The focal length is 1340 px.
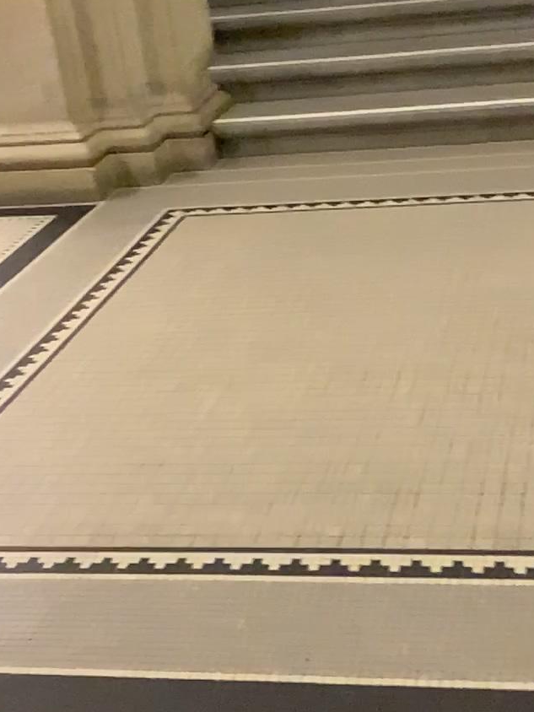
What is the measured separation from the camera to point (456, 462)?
2.91 m

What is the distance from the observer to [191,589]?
2.59 meters

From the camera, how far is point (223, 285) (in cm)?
414

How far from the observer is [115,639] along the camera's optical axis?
97.4 inches

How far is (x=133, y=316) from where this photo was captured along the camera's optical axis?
3991 mm

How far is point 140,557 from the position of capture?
2719 mm

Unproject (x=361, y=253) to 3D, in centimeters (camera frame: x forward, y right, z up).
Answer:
(426, 30, 33)

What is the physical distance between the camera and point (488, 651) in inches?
89.7

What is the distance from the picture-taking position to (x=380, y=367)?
3.42 metres

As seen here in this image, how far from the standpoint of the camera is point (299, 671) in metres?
2.31
